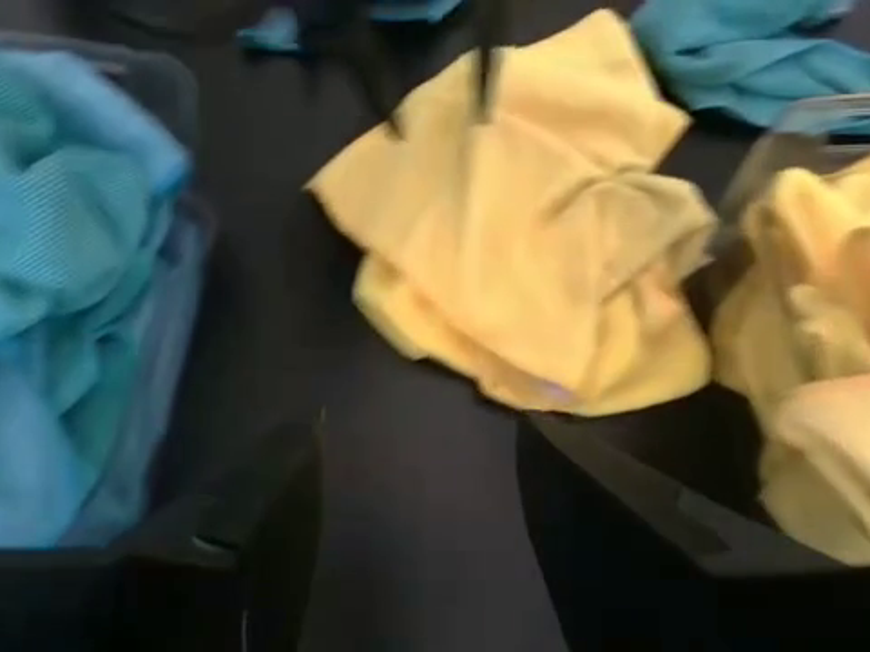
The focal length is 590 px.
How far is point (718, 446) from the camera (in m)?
0.333
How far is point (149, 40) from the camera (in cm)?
42.9
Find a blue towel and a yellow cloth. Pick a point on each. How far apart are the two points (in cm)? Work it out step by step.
Blue towel: pixel (738, 66), depth ≈ 39.1 cm
Yellow cloth: pixel (521, 227), depth ≈ 33.7 cm
Difference across the image ≈ 19.9 cm
Depth difference = 39.1 - 33.7 = 5.4 cm
Total distance = √(difference across the image² + depth difference²) = √(19.9² + 5.4²) = 20.6 cm
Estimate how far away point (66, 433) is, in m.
0.270
